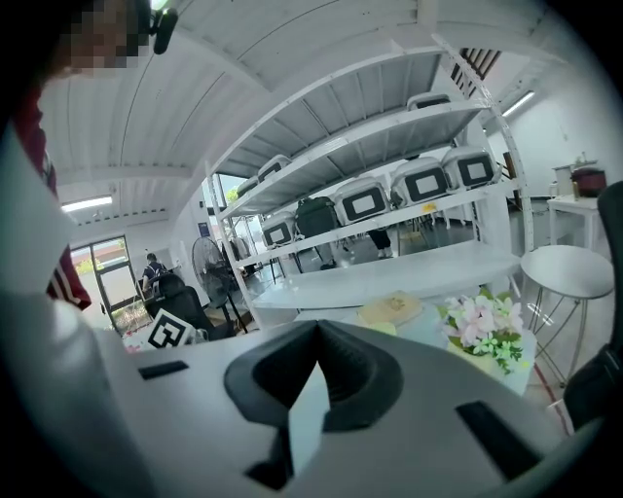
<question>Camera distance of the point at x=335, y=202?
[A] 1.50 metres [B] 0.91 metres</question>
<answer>[B]</answer>
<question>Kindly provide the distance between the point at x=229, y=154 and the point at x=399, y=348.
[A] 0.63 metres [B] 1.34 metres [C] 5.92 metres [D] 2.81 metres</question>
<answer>[B]</answer>
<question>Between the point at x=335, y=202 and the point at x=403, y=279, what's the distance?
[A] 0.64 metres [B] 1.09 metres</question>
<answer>[A]</answer>
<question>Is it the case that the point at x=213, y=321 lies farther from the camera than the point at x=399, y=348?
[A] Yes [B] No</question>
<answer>[A]</answer>
